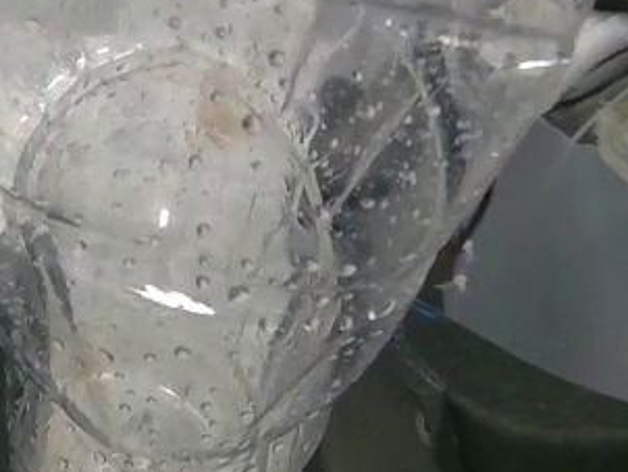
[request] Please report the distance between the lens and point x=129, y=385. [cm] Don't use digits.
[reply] Seven centimetres
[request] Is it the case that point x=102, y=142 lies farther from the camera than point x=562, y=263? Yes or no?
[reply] No
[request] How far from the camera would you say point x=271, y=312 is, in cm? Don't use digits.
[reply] Seven centimetres
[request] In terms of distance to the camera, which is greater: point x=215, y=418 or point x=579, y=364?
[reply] Point x=579, y=364
